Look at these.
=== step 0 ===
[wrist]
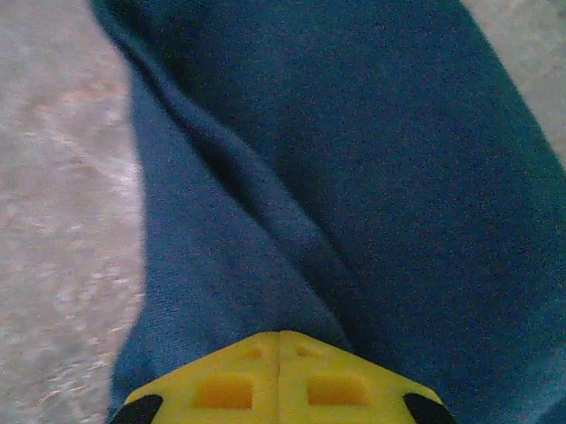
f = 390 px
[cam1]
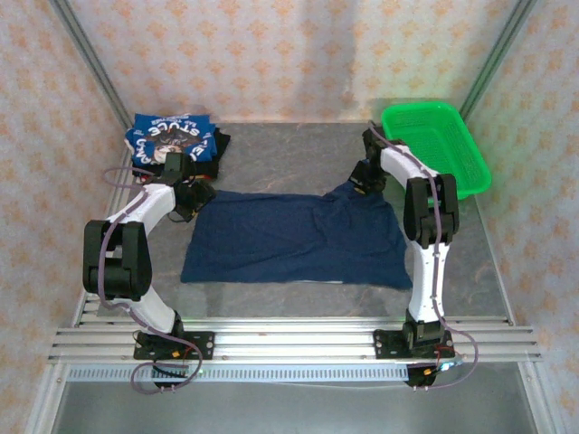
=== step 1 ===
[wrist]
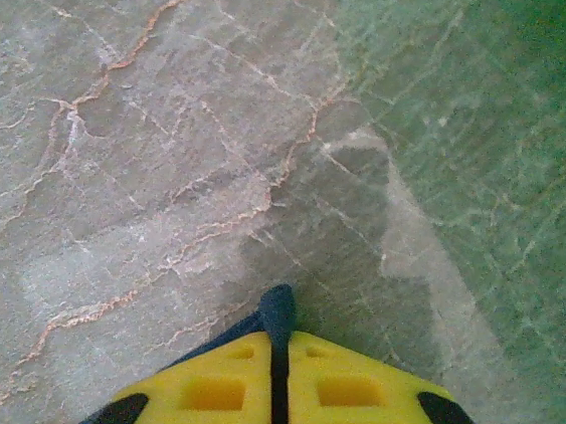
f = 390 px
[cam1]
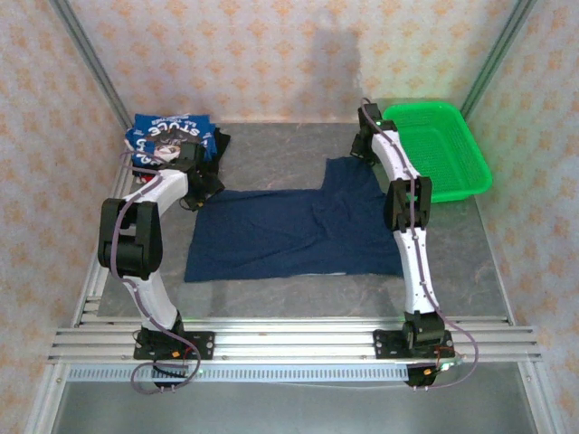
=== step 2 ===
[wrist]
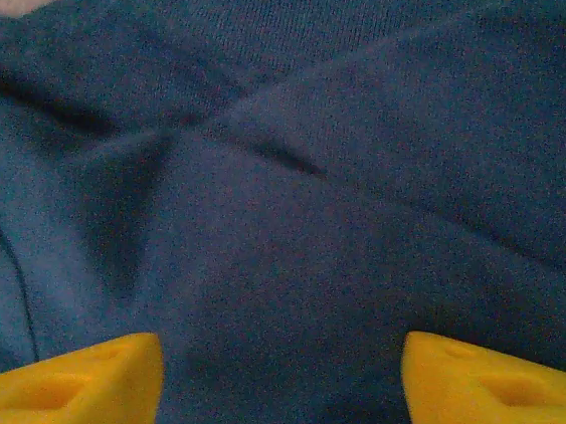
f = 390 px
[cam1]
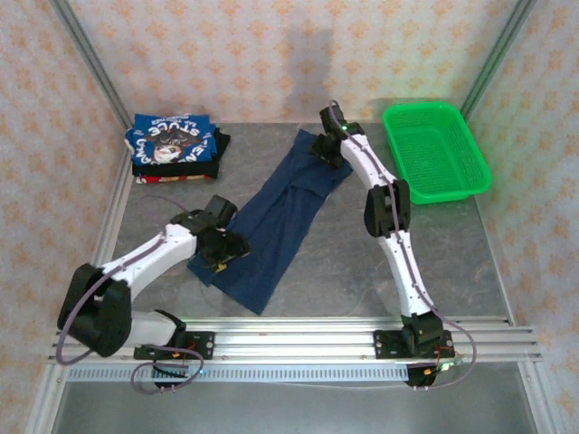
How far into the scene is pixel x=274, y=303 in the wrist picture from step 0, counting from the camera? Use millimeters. 91 millimetres.
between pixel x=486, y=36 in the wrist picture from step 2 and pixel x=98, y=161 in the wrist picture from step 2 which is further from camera Pixel x=98, y=161 in the wrist picture from step 2.
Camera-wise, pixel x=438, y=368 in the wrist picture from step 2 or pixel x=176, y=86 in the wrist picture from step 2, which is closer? Pixel x=438, y=368 in the wrist picture from step 2.
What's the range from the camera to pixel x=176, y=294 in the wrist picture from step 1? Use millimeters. 98 millimetres.
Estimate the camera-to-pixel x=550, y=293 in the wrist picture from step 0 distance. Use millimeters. 82 millimetres.
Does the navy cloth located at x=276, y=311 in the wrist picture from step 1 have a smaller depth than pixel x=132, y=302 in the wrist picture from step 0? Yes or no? Yes.
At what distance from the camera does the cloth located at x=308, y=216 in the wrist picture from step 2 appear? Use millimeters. 95 millimetres.
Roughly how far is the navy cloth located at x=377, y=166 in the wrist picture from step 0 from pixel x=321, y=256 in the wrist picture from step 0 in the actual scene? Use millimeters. 24 millimetres.
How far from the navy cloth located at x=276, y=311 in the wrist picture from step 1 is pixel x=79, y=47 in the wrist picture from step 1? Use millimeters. 82 millimetres.
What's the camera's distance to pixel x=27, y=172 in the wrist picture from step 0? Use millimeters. 116 millimetres.
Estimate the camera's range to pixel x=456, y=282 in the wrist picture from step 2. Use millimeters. 84 millimetres.
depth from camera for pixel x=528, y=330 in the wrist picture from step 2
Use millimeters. 83 millimetres.
